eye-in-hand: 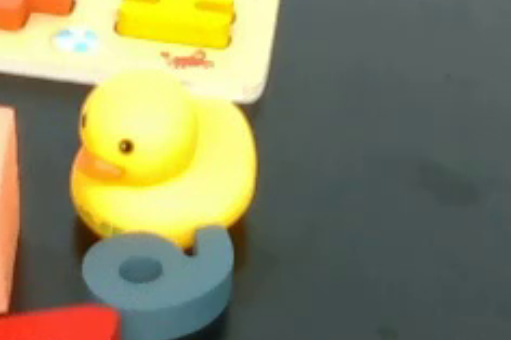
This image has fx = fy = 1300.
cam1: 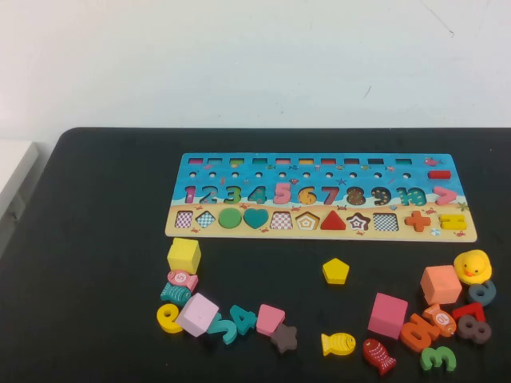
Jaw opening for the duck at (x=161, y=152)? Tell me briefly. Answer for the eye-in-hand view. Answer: Probably around 3.7 cm.
